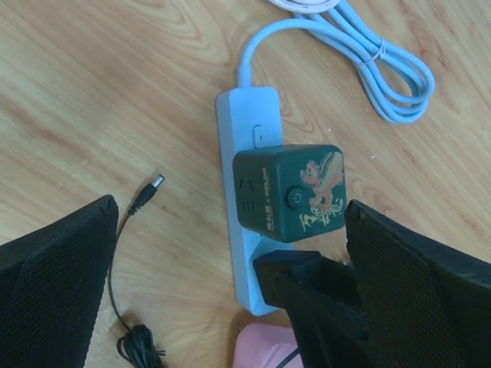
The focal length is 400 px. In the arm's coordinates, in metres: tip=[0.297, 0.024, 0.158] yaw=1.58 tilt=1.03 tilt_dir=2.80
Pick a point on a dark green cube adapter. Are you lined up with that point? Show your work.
Dark green cube adapter: pixel (290, 176)
Going straight down, the gripper lands at: (124, 193)
Gap right in the image ≈ 0.077 m
Gap up in the image ≈ 0.013 m
Image right, in the arm's axes = (cos(yaw), sin(yaw)) = (cos(1.58), sin(1.58)) = (-0.009, 1.000)
Image up, in the arm's axes = (-sin(yaw), cos(yaw)) = (-1.000, -0.009)
Move = gap right * image right + gap up * image up = 0.077 * (-0.009, 1.000) + 0.013 * (-1.000, -0.009) = (-0.014, 0.077) m
Goal = tip + move = (0.297, 0.024) + (-0.014, 0.077) = (0.283, 0.101) m
Length of the move = sqrt((-0.014)^2 + 0.077^2) = 0.078 m
Lined up (within 0.02 m)? 0.078 >= 0.02, so no
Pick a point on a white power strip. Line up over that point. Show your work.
White power strip: pixel (248, 104)
Going straight down, the gripper lands at: (124, 193)
Gap right in the image ≈ 0.082 m
Gap up in the image ≈ 0.067 m
Image right, in the arm's axes = (cos(yaw), sin(yaw)) = (cos(1.58), sin(1.58)) = (-0.009, 1.000)
Image up, in the arm's axes = (-sin(yaw), cos(yaw)) = (-1.000, -0.009)
Move = gap right * image right + gap up * image up = 0.082 * (-0.009, 1.000) + 0.067 * (-1.000, -0.009) = (-0.068, 0.081) m
Goal = tip + move = (0.297, 0.024) + (-0.068, 0.081) = (0.229, 0.105) m
Length of the move = sqrt((-0.068)^2 + 0.081^2) = 0.106 m
Lined up to begin with (within 0.02 m)? 0.106 >= 0.02, so no
